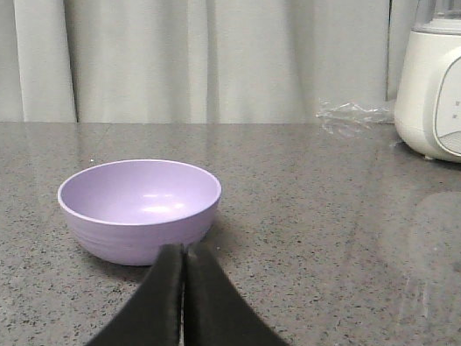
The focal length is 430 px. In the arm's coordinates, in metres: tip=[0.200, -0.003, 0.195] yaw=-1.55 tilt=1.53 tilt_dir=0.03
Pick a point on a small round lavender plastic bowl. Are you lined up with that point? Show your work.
Small round lavender plastic bowl: pixel (127, 208)
Where the gripper would land if lowered straight down: below the image
Error right in the image ≈ -0.050 m
Error up in the image ≈ 0.260 m
Image right, in the arm's axes = (cos(yaw), sin(yaw)) = (cos(-1.55), sin(-1.55)) = (0.021, -1.000)
Image up, in the arm's axes = (-sin(yaw), cos(yaw)) = (1.000, 0.021)
Move = error right * image right + error up * image up = -0.050 * (0.021, -1.000) + 0.260 * (1.000, 0.021) = (0.259, 0.055) m
Goal = tip + move = (0.200, -0.003) + (0.259, 0.055) = (0.459, 0.052) m
Distance to move = sqrt(0.259^2 + 0.055^2) = 0.265 m
Lined up (within 0.02 m)? 0.265 >= 0.02, so no
